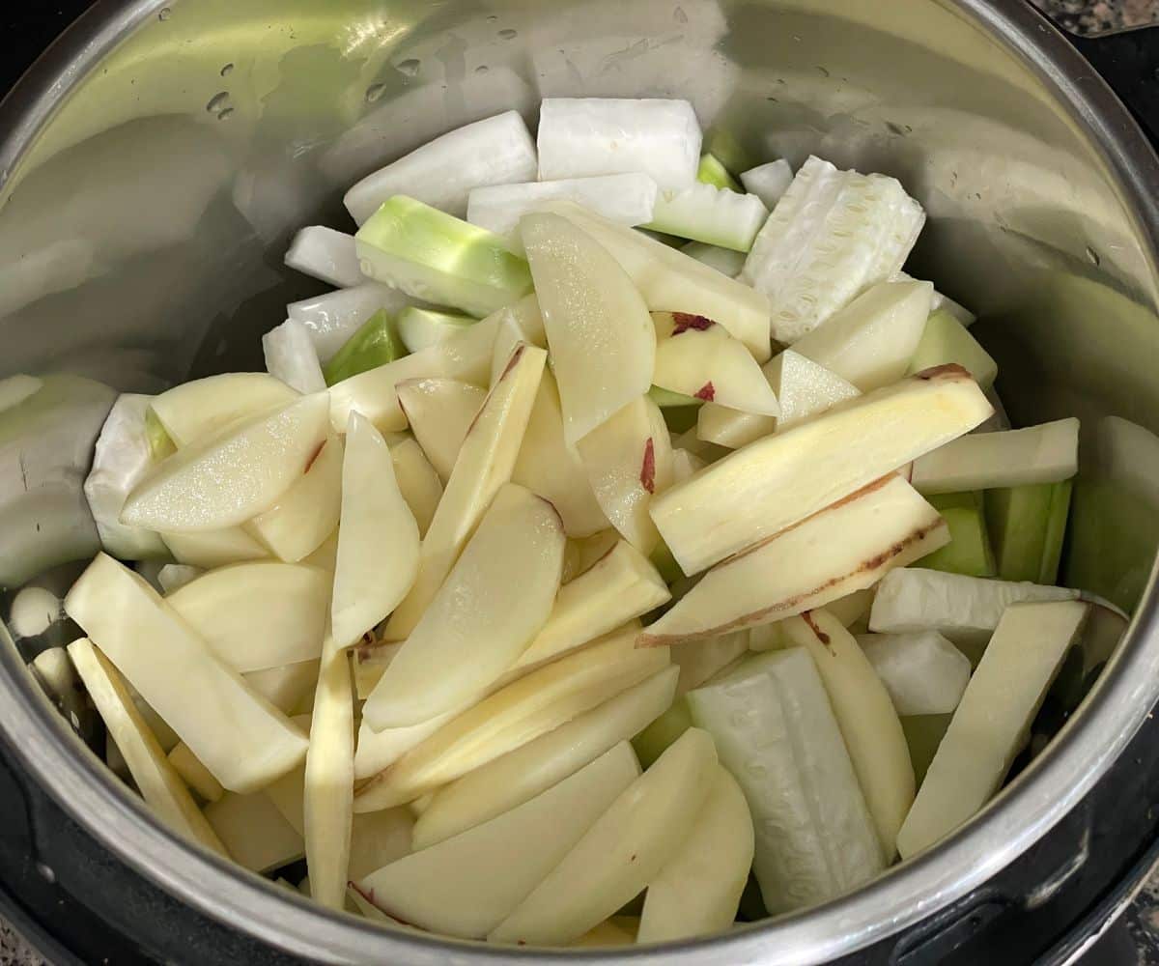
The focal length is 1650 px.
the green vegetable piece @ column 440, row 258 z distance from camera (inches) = 14.5
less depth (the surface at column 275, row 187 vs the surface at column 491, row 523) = surface at column 491, row 523
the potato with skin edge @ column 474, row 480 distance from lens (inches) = 12.8
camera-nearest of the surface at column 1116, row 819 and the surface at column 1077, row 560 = surface at column 1116, row 819
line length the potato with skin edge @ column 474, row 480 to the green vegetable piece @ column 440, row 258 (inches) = 2.6
